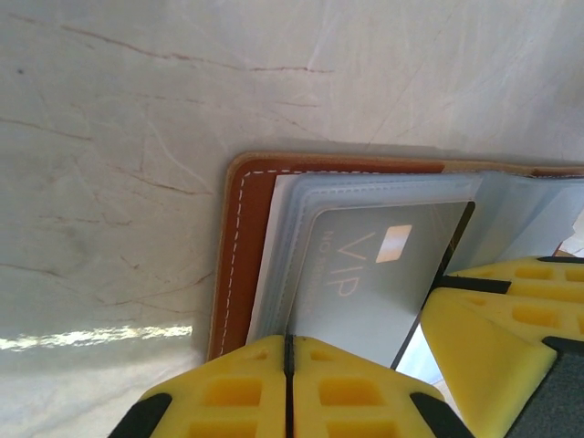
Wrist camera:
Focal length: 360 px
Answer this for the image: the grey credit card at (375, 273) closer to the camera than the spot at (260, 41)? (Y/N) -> N.
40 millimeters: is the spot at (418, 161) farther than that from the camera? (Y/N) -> Y.
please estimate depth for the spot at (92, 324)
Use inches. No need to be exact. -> 3
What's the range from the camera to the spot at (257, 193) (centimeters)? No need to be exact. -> 7
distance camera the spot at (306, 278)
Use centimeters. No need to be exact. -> 9
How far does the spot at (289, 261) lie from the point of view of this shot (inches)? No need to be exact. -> 3
